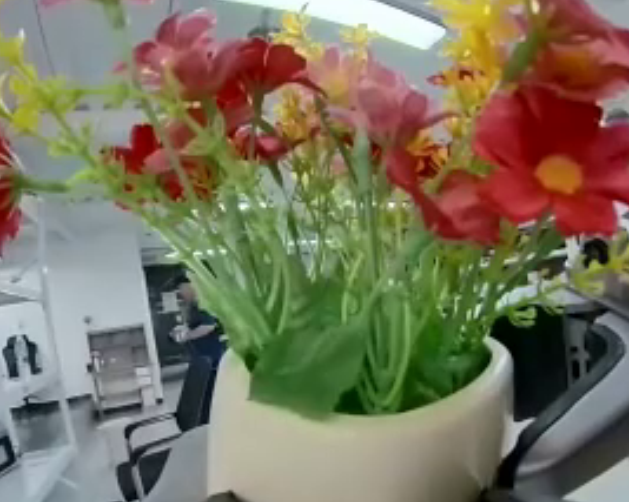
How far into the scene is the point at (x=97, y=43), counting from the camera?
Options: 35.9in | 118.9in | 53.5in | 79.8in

79.8in

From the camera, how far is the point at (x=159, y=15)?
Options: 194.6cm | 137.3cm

194.6cm

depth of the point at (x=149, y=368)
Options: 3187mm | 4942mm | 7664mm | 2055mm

4942mm

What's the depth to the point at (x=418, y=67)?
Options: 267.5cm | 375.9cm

267.5cm

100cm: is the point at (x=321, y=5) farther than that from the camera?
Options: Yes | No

Yes

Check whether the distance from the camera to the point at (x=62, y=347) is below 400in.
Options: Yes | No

Yes

